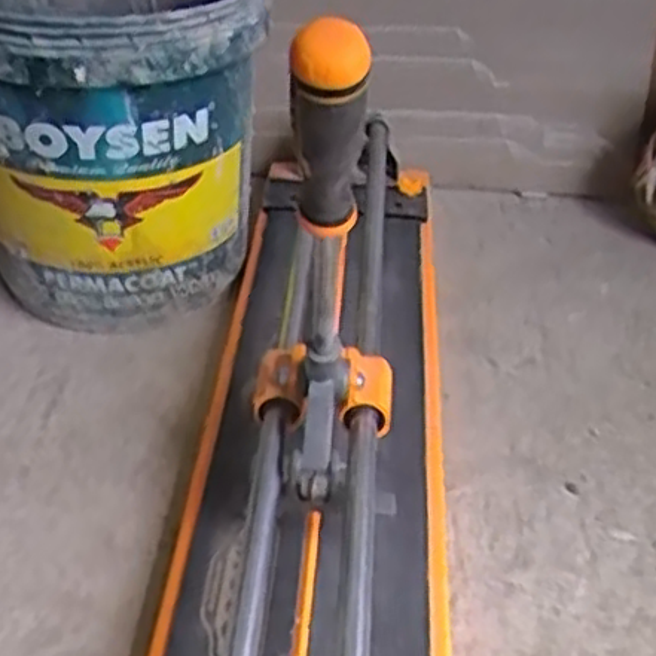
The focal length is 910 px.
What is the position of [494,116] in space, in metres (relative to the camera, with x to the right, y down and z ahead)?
(0.200, -0.254, 1.090)

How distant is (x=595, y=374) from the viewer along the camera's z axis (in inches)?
36.03

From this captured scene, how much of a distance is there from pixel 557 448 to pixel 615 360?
0.158 m

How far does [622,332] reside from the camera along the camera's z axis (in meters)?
0.978

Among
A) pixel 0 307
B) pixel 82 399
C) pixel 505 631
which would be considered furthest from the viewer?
pixel 0 307

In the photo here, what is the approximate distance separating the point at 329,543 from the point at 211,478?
0.408 ft

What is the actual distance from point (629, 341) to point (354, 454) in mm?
453

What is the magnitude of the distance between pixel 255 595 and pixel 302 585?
98 mm

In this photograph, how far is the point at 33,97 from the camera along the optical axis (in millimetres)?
716

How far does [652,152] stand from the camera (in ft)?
3.348

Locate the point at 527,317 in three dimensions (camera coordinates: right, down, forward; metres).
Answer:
(0.204, -0.011, 0.934)

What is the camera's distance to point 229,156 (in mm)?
825

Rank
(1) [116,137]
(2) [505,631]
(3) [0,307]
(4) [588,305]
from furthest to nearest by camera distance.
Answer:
1. (4) [588,305]
2. (3) [0,307]
3. (1) [116,137]
4. (2) [505,631]

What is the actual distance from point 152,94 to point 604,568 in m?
0.516

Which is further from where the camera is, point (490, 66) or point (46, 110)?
point (490, 66)

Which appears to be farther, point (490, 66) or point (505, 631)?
point (490, 66)

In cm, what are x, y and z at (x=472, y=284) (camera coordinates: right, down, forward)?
(15.6, -4.7, 98.3)

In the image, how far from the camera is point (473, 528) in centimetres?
73.2

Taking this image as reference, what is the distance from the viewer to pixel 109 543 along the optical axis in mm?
697

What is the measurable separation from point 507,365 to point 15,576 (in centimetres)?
48.2

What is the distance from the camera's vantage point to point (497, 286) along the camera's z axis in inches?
38.52

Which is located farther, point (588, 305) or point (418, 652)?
point (588, 305)

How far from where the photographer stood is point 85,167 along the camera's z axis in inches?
29.70
